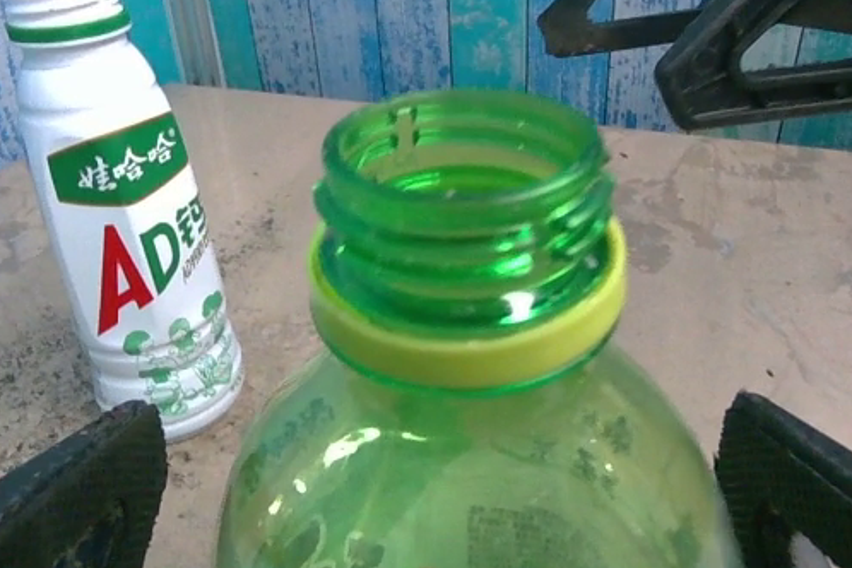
As the image shows it, is the white bottle seen at column 122, row 209 left or right of the green bottle seen at column 473, row 455? -> Left
To reach the green bottle seen at column 473, row 455, does the green label need to go left or right, judging by the image? -> Right
Suppose the gripper extends 6 cm forward. Do the fingertips end up beyond the point level with the green label? Answer yes or no. -> No
In the image, is the white bottle seen at column 122, row 209 up or down from the green bottle seen at column 473, row 455? -> Up
In camera depth, does carrying the white bottle seen at column 122, row 209 to the green bottle seen at column 473, row 455 take it farther from the lens or closer to the lens? -> Closer
